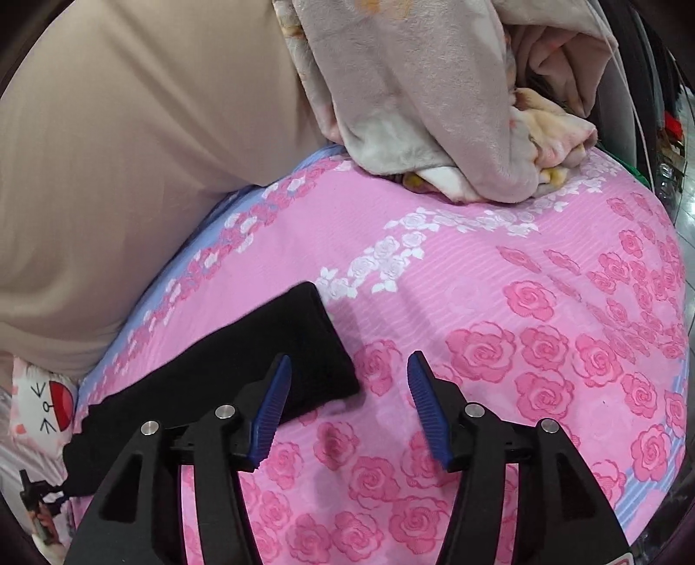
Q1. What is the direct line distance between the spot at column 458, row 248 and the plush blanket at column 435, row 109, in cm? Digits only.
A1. 15.5

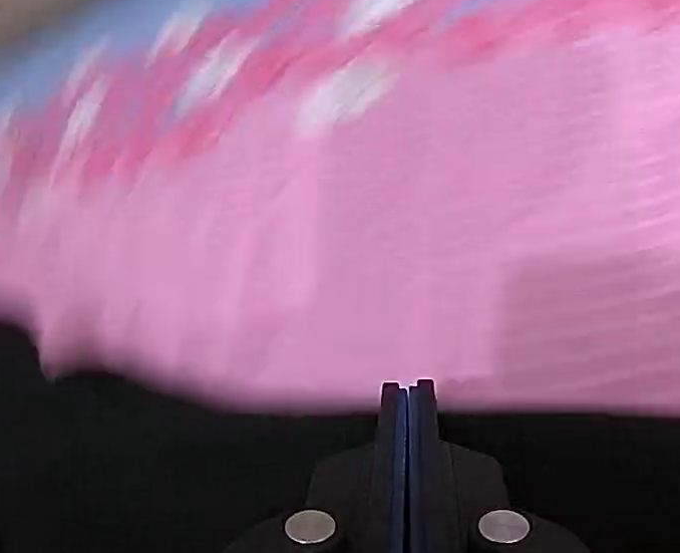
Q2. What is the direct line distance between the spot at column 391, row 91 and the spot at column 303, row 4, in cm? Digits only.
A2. 8.6

